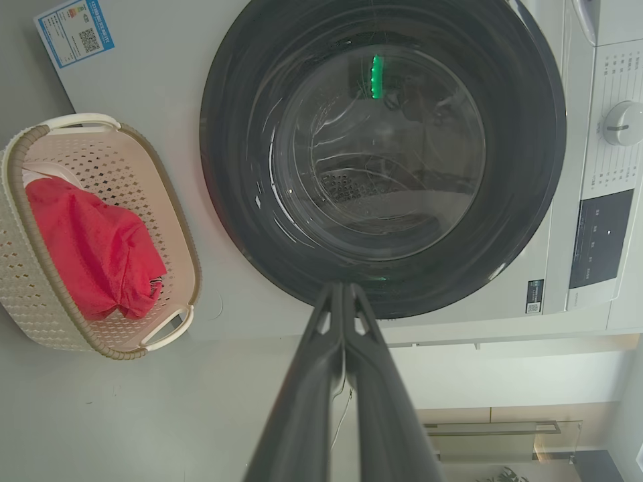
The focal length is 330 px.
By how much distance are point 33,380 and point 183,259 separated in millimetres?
205

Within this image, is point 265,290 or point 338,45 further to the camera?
point 265,290

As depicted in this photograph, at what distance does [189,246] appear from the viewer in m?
0.44

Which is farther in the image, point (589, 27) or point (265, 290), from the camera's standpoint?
point (265, 290)

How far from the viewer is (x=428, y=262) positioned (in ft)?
1.41

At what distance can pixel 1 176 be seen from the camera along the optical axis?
24.6 cm

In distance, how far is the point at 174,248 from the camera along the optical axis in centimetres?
44.0

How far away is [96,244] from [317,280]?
9.77 inches

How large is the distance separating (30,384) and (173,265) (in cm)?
19.5

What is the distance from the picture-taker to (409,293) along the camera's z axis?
43.6 centimetres

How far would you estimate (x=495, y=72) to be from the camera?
1.115ft

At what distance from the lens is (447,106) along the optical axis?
0.38 m

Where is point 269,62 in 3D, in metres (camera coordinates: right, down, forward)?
(-0.054, -0.188, 0.355)

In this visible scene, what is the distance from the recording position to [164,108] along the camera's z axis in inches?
15.98

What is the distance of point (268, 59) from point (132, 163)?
0.646 feet

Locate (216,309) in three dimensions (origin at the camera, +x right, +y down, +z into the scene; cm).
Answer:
(-16.7, 11.0, 52.7)

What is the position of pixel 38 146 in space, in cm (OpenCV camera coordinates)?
(-26.3, -8.8, 31.2)

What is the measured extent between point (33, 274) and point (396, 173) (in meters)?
0.38

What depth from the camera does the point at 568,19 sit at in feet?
1.07

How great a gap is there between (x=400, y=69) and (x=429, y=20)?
5.4cm
